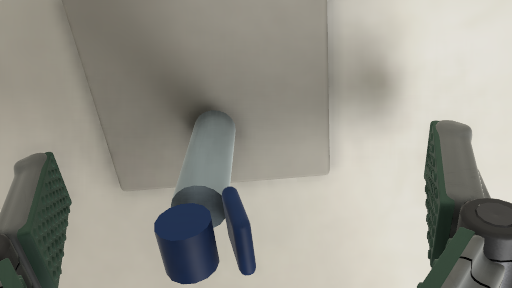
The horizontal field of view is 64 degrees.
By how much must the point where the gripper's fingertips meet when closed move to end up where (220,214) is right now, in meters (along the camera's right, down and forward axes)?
(-0.006, 0.015, -0.026)

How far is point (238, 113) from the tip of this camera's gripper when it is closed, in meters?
0.027

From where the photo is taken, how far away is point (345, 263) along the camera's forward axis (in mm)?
225

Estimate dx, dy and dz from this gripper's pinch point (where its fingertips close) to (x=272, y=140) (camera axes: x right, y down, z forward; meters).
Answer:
(0.013, -0.009, 0.024)

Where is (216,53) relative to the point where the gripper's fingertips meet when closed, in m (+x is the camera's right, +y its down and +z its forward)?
(-0.010, -0.043, 0.005)

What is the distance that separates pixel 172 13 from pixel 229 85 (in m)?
0.036

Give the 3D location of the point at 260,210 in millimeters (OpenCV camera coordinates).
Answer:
(2, 34, 208)

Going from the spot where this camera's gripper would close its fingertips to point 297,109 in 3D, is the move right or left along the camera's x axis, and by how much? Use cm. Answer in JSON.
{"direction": "right", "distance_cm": 2.3}

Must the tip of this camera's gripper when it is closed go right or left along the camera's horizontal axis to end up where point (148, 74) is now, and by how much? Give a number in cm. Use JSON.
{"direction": "left", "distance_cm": 3.8}

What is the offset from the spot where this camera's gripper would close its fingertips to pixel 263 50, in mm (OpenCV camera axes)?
(9, -44, 5)

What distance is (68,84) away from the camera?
0.175 metres

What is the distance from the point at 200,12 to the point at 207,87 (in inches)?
1.19

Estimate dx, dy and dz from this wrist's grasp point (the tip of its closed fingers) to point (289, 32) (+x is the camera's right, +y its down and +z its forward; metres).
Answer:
(0.019, -0.050, 0.001)

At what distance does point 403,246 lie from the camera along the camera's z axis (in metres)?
0.219

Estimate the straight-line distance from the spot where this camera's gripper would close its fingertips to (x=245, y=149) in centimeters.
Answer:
2.7

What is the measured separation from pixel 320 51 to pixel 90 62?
0.303 feet

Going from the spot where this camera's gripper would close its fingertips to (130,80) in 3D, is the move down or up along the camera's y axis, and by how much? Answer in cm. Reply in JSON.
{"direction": "up", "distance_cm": 3.3}

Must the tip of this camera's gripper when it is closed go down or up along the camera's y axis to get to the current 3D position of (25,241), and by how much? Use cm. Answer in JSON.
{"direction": "down", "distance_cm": 2.0}

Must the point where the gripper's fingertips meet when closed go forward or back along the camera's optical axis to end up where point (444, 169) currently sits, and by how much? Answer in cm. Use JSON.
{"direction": "back", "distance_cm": 3.7}

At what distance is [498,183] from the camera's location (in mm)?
199
